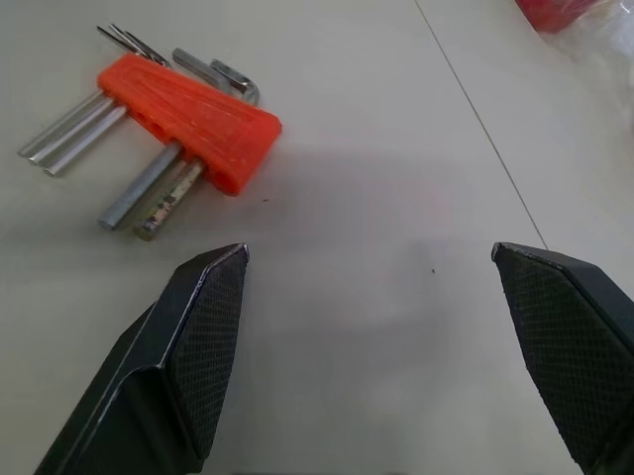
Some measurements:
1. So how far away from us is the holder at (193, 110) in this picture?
11.5cm
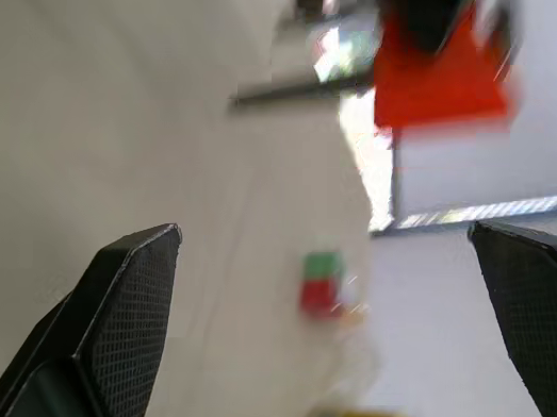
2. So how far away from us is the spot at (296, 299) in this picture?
40.1cm
